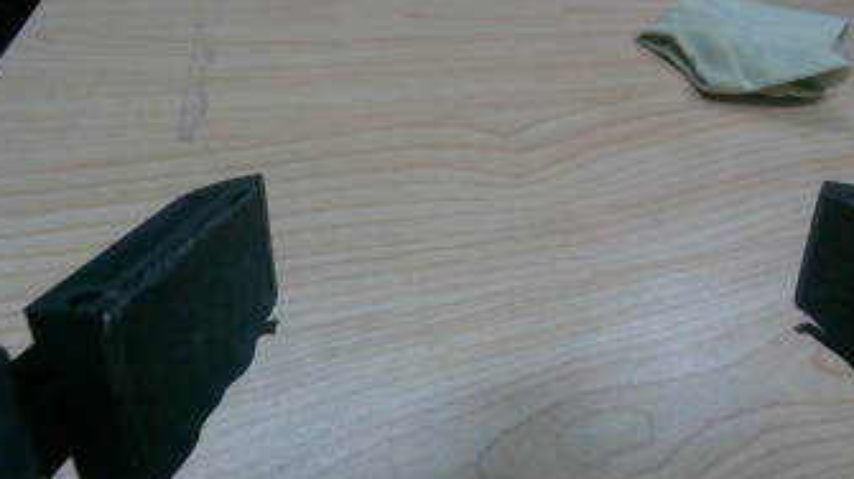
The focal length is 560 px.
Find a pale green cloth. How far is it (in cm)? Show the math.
Position in the image: (745, 47)
Edges: (644, 31), (850, 66)
Apparent size = sqrt((850 - 644)^2 + (66 - 31)^2) = 209 px
Actual size ≈ 9.2 cm
Depth = focal length * actual size / apparent size = 560 * 9.2 / 209 = 24.7 cm
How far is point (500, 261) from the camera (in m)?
0.17
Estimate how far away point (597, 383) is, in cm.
14.3
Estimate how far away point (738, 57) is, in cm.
25.3
